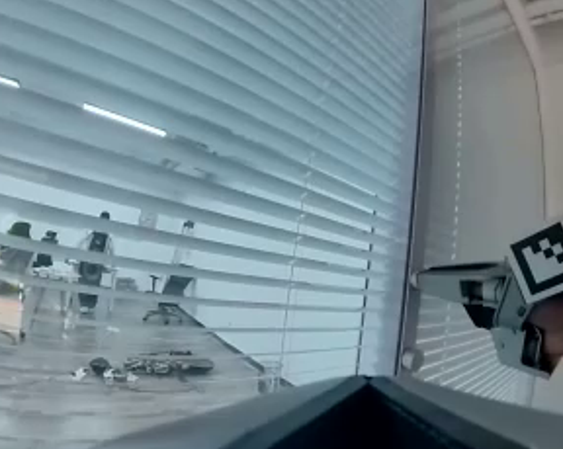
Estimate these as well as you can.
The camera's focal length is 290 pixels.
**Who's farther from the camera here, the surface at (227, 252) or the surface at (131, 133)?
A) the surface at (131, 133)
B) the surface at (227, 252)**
B

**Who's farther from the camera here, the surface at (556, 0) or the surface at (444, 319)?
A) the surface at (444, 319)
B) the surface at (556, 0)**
B

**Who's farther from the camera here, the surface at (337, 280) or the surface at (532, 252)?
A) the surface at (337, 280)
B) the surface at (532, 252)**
A

